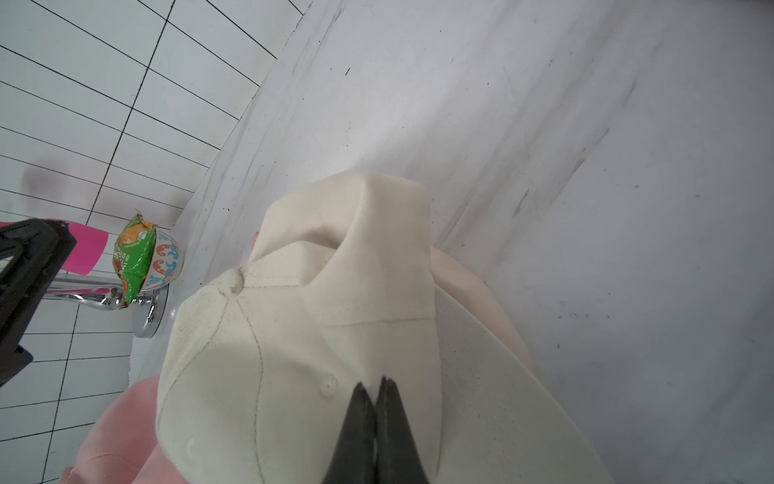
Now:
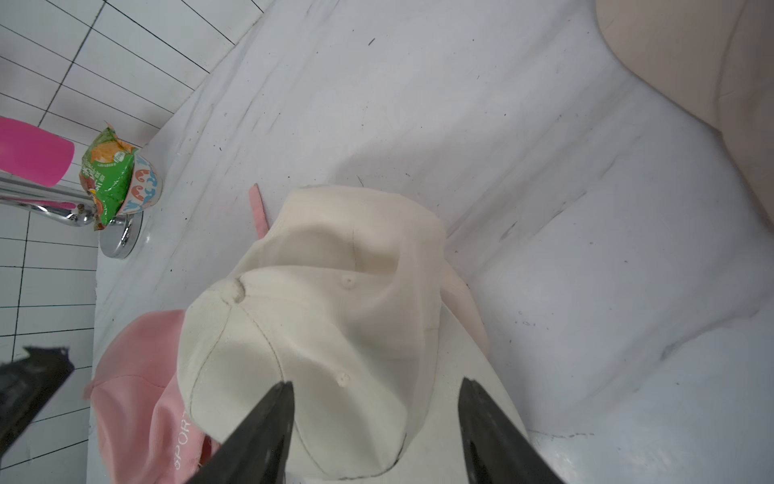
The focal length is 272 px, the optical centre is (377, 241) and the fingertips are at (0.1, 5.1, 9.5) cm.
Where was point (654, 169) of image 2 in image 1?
[693, 71]
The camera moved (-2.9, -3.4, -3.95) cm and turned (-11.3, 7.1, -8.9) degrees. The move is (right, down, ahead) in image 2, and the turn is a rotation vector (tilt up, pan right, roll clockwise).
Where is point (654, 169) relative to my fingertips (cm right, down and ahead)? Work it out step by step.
Match in image 1: (693, 71)
Lens distortion: small
With the camera's turn undone = (693, 71) rotated by (11.3, -7.1, 8.9) degrees = (681, 68)
Parallax in y = 68 - 169 = -101 px
Pixels from centre = 68 - 241 = -173 px
Depth = (focal length * move down - pixels from centre * move ahead) / parallax = (272 * (-3.4) - (-173) * (-3.95)) / (-101) = (-924.8 - 683.35) / (-101) = -1608.15 / (-101) = 15.9 cm
Right of the camera: about 16.3 cm
Down from the camera: about -4.0 cm
From the fingertips = (right, down, depth) - fingertips = (16.3, -4.0, 15.9) - (0.1, 5.1, 9.5) = (16.2, -9.1, 6.4) cm
Between the fingers? no
